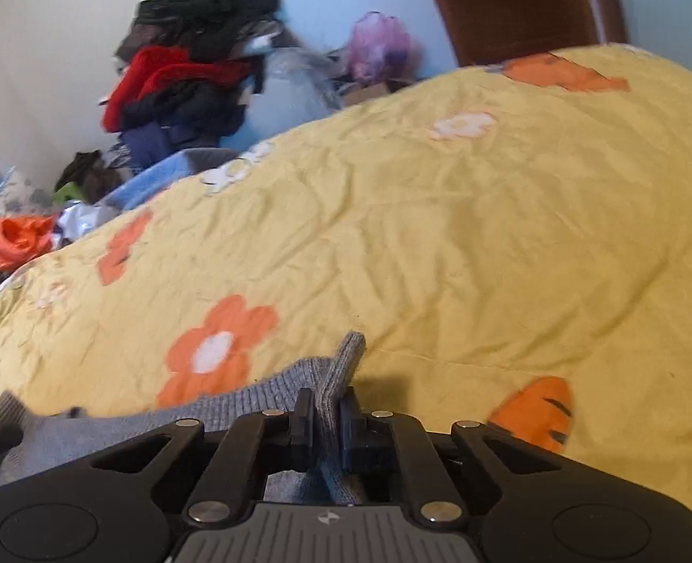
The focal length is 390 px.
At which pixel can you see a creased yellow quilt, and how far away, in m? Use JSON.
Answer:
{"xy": [464, 225], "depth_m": 0.231}

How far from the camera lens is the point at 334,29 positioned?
1770 mm

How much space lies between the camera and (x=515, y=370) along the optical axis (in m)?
0.15

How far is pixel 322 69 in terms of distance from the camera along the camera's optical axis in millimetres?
1589

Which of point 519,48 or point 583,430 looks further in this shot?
point 519,48

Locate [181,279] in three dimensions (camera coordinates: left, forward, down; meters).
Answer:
(0.149, 0.338, -0.003)

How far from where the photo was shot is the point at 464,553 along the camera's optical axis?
0.151 feet

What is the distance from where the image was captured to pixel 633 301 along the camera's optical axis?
0.14 meters

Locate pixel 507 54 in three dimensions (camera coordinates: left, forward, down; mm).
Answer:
(-879, 1742, -1224)

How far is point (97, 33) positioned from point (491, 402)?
2.66 m

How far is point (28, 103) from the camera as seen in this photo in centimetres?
188.9

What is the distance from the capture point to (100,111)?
2.03m

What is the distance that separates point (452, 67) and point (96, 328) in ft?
6.96

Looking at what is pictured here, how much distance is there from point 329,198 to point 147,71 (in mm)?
1446

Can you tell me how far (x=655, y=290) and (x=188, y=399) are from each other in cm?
26.5

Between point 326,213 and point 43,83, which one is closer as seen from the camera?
point 326,213

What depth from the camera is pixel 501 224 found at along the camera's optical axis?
21.8 cm

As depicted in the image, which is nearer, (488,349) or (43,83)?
(488,349)
